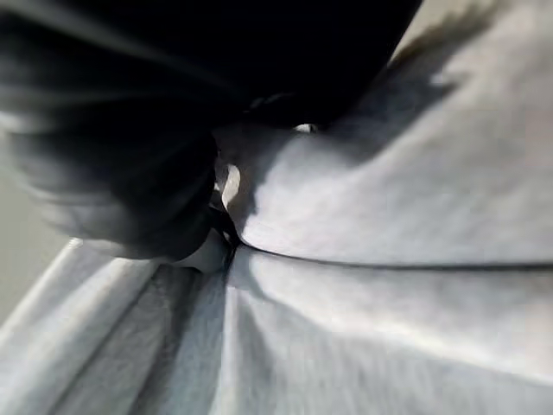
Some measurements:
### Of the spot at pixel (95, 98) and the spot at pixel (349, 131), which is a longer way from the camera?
the spot at pixel (349, 131)

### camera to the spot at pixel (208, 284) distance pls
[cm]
9.2 cm

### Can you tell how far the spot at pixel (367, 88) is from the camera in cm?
7.1 cm

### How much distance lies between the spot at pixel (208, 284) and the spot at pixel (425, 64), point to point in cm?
8.4 cm

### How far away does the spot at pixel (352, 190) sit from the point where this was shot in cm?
6.1 cm

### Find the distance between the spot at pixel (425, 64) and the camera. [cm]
6.1 cm

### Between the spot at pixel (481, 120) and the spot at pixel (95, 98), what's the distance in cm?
6.5 cm

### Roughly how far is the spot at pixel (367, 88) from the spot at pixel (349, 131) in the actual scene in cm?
1.4 cm

